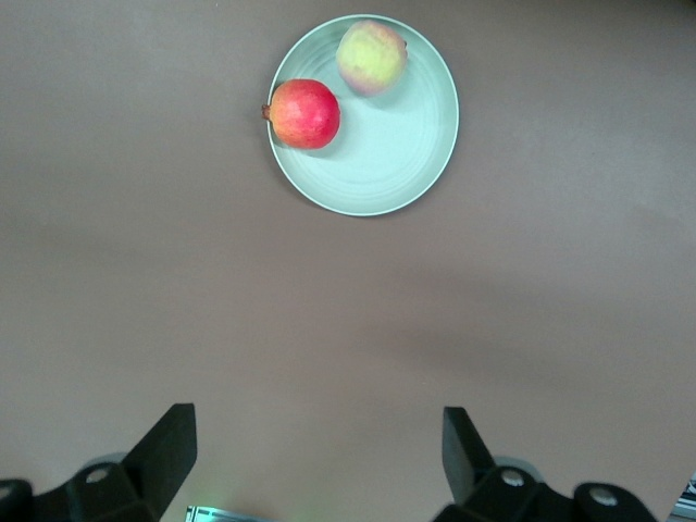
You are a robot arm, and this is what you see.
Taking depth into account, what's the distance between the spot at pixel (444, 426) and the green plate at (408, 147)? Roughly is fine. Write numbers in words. Four hundred thirty-three millimetres.
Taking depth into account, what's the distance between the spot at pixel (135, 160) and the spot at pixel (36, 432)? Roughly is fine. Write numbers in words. Four hundred forty millimetres.
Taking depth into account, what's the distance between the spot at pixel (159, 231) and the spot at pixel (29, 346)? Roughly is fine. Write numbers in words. Two hundred fifty-eight millimetres.
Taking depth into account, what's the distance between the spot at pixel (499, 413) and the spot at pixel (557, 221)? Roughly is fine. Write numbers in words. Two hundred ninety-six millimetres.
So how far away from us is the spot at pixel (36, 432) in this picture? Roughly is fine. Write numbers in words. Six hundred twenty millimetres.
